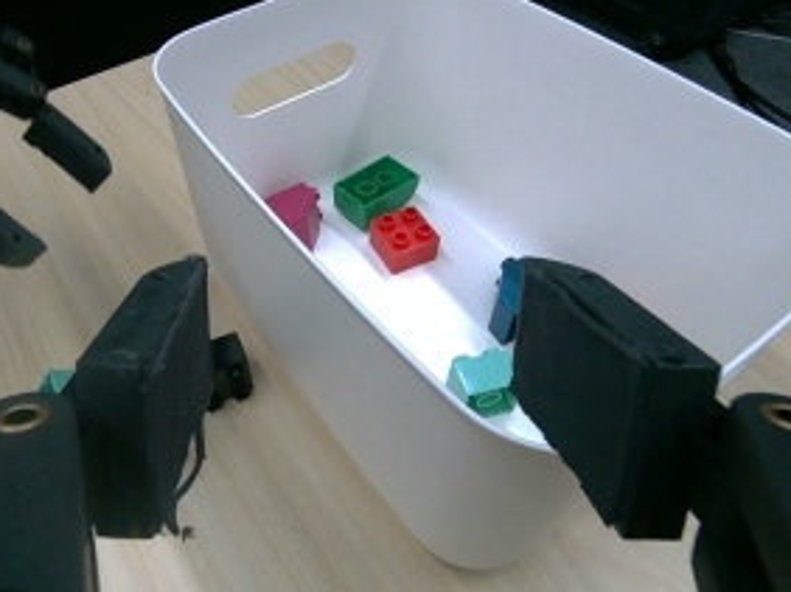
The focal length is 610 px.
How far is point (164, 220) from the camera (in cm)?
42.1
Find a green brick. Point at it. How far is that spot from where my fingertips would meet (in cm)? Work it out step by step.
Where the fingertips would meet: pixel (358, 295), depth ≈ 11.2 cm
Green brick: pixel (374, 189), depth ≈ 39.3 cm
Ahead = object depth - fingertip depth = 39.3 - 11.2 = 28.1 cm
Right of the fingertips ≈ 3.2 cm
Down from the fingertips ≈ -5.2 cm
Total distance = √(ahead² + right² + down²) = √(28.1² + 3.2² + (-5.2)²) = 28.8 cm
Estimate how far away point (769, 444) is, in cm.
6.1
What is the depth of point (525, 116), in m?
0.333
